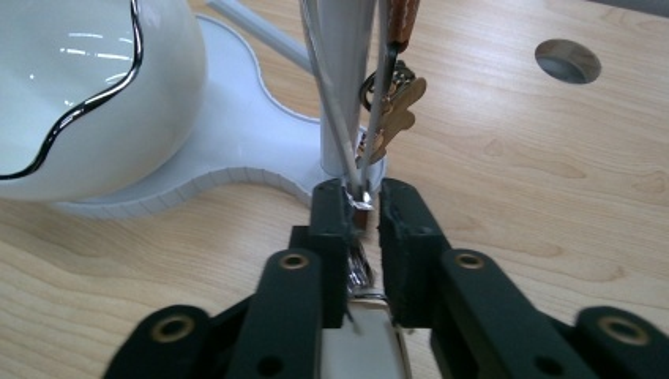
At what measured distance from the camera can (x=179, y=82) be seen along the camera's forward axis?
0.494ft

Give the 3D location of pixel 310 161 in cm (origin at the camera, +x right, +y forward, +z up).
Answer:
(-1.4, 20.2, 1.6)

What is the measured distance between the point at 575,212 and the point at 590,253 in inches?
1.00

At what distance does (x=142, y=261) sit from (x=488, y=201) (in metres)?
0.202

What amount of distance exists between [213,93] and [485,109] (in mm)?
186

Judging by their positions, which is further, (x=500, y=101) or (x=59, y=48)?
(x=500, y=101)

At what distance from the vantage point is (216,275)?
184 millimetres

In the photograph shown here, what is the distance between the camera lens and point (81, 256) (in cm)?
18.7

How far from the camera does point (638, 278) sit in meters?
0.187

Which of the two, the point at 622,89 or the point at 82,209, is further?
the point at 622,89

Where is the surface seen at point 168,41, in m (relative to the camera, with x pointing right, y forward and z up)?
(-0.069, 0.141, 0.061)

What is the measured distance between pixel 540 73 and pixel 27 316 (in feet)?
1.173

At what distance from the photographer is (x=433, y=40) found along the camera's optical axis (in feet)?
0.896

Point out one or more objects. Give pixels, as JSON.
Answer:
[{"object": "key ring", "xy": [357, 269]}]

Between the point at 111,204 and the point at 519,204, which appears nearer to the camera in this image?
the point at 111,204

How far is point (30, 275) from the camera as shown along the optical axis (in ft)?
0.597

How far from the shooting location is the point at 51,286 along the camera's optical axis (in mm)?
180

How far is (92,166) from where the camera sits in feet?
0.453
